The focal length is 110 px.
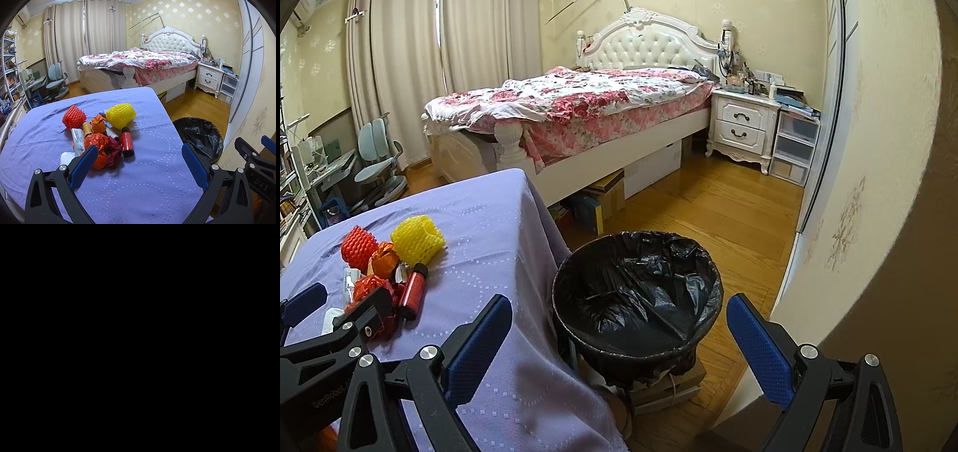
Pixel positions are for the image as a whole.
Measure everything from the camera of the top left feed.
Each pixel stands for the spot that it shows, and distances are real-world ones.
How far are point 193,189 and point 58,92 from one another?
2.721 metres

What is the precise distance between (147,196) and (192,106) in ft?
4.914

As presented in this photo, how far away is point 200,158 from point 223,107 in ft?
6.219

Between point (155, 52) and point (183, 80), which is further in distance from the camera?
point (155, 52)

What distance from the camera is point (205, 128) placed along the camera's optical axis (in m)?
0.435

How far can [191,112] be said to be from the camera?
1.282 meters

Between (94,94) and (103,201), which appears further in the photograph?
(94,94)

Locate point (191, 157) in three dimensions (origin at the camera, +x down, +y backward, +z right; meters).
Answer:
(0.040, -0.087, 0.051)

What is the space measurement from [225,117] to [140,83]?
1347mm

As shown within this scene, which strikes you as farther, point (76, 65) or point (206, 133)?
point (76, 65)

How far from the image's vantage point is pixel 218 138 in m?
0.370

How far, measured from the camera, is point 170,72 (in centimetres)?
111.1

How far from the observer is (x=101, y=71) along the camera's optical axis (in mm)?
1046

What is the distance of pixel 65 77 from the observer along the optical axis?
6.034ft

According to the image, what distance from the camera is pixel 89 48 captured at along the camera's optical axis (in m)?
2.232

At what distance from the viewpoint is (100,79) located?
1.175 m

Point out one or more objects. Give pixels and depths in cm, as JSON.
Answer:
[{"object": "red bottle", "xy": [127, 141], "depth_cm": 21.0}]

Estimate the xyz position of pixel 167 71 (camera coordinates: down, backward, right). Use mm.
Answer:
(-490, -1068, 313)
